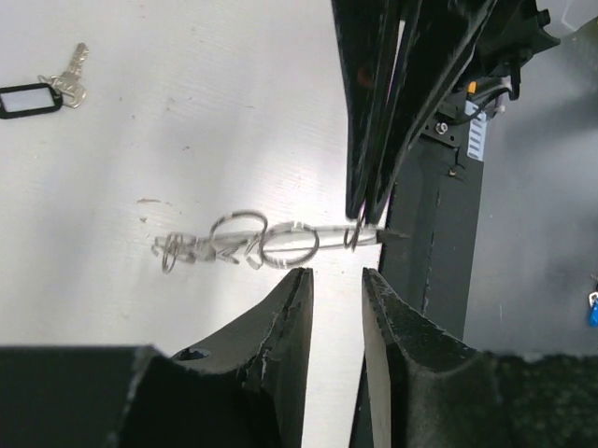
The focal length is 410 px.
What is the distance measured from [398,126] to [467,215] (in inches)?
16.03

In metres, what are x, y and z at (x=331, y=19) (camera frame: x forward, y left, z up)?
(0.431, -0.035, 0.218)

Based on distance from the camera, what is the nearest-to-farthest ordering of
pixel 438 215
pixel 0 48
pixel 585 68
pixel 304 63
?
pixel 0 48 → pixel 304 63 → pixel 438 215 → pixel 585 68

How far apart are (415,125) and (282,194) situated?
27.8 cm

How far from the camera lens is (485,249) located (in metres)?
0.492

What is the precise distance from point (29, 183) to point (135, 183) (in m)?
0.071

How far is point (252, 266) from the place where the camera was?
0.373 m

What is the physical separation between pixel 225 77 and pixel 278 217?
0.451ft

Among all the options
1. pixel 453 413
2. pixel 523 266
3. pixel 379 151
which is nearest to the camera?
pixel 453 413

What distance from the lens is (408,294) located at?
441 mm

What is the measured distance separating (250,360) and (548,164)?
2.036 ft

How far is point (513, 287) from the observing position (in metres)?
0.507

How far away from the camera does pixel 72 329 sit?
0.323 metres

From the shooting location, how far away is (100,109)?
342 mm

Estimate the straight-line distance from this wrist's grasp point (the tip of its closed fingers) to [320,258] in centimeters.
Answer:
25.6

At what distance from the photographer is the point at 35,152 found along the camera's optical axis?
0.324m

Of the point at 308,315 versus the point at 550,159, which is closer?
the point at 308,315

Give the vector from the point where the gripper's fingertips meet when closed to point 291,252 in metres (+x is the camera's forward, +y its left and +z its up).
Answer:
(0.245, 0.020, -0.008)

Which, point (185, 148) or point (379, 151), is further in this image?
point (185, 148)

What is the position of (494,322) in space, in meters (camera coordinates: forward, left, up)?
(0.489, -0.248, -0.125)

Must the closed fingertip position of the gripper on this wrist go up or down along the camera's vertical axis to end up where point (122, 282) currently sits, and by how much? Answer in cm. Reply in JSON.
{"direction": "down", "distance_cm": 2.7}

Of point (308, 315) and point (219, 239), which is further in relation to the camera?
point (219, 239)

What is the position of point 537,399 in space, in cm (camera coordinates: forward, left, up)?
(2.9, -1.8, -1.4)

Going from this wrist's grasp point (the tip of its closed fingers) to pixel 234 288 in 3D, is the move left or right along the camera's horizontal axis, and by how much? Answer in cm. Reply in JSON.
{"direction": "left", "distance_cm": 7.0}

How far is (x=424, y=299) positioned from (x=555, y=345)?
24.7 cm

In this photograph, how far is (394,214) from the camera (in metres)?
0.442

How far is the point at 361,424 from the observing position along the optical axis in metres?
0.405
